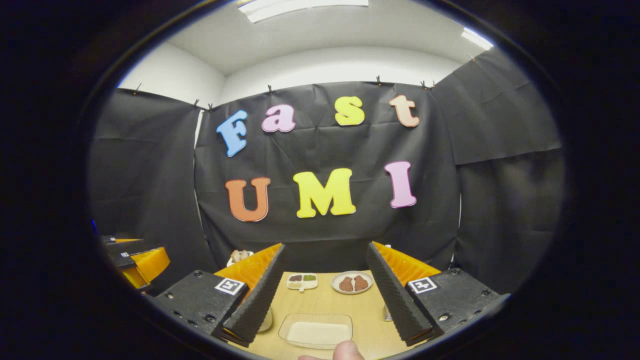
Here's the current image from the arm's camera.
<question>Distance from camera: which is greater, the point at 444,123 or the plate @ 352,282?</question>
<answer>The point at 444,123</answer>
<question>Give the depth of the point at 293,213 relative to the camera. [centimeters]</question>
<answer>~91.8 centimeters</answer>
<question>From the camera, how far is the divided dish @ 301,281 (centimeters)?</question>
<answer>~68.1 centimeters</answer>
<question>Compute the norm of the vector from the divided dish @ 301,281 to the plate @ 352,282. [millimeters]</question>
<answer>~261 millimeters</answer>
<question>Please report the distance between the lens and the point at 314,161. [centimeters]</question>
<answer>~94.1 centimeters</answer>
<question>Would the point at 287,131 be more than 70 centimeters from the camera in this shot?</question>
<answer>Yes</answer>
